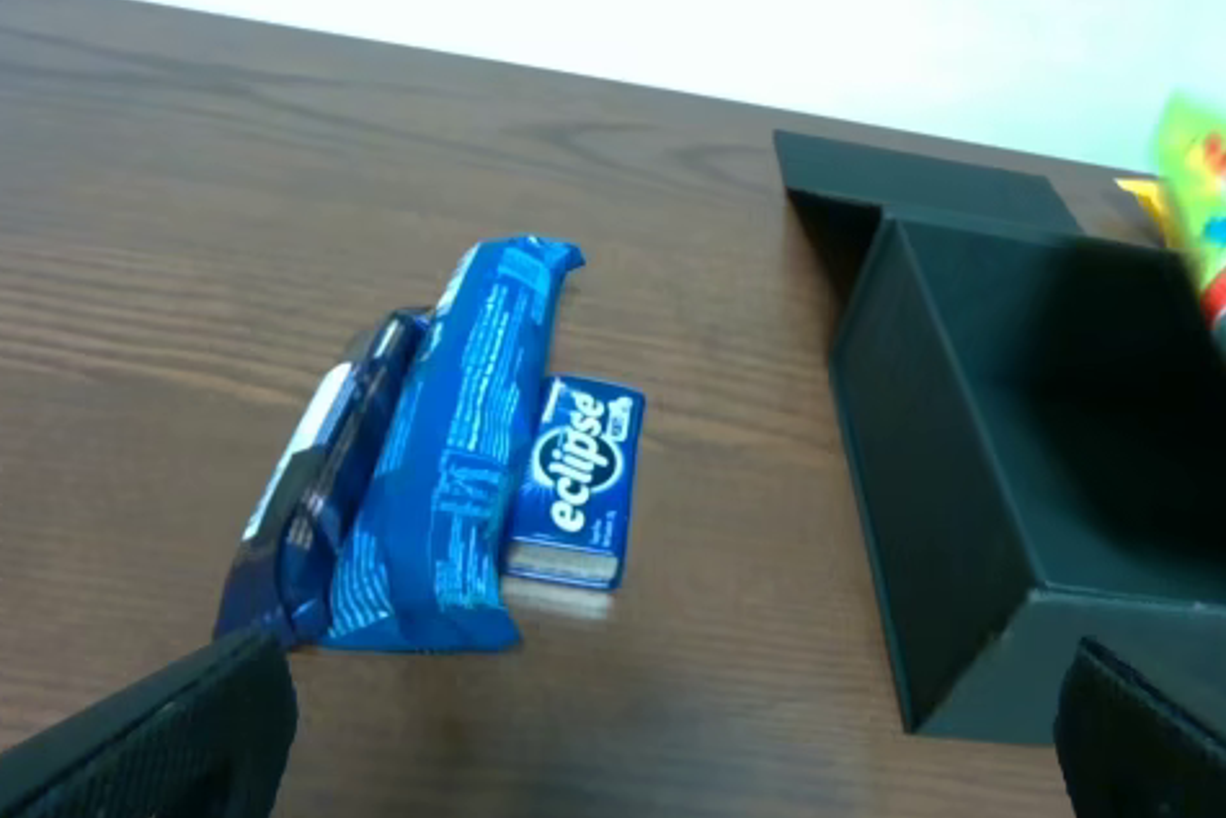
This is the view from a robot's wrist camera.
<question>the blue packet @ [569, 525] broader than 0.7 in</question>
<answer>Yes</answer>
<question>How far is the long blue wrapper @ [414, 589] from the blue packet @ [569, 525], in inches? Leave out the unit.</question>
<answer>2</answer>
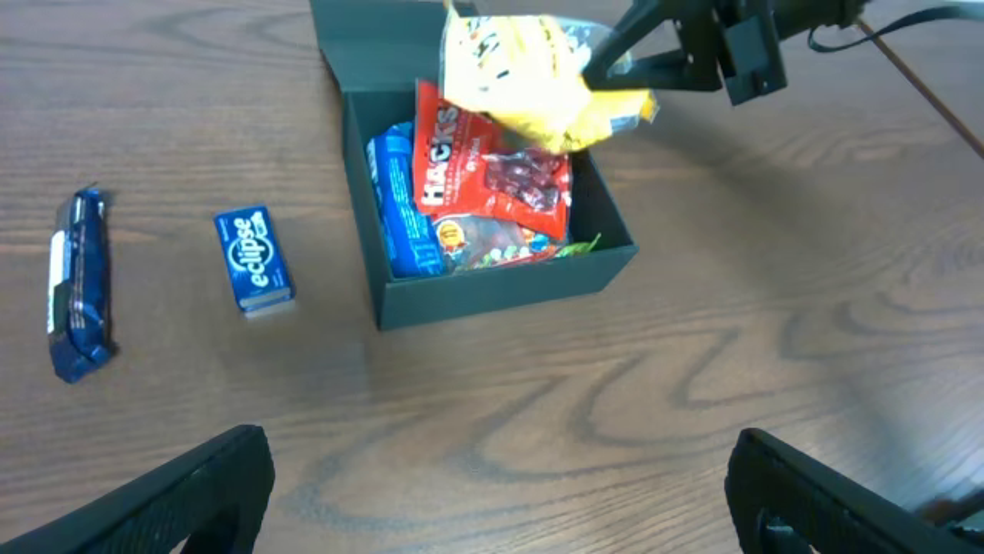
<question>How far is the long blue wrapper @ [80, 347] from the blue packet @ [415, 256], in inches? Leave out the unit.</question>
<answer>9</answer>
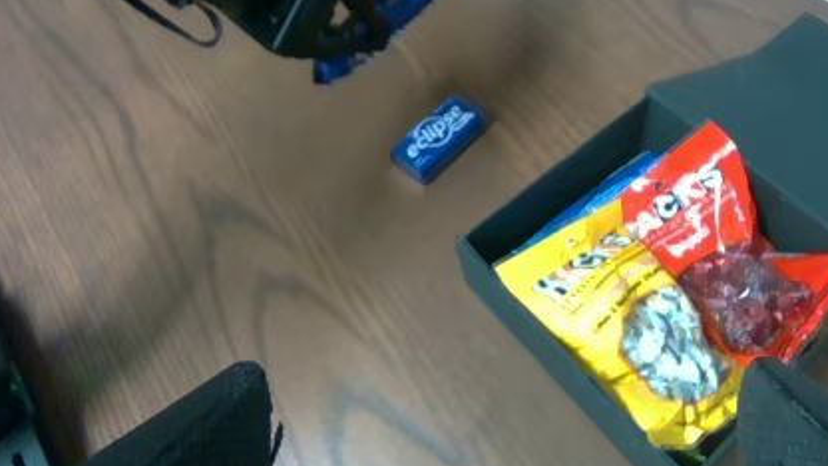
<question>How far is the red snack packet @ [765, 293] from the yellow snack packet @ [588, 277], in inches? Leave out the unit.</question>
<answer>4</answer>
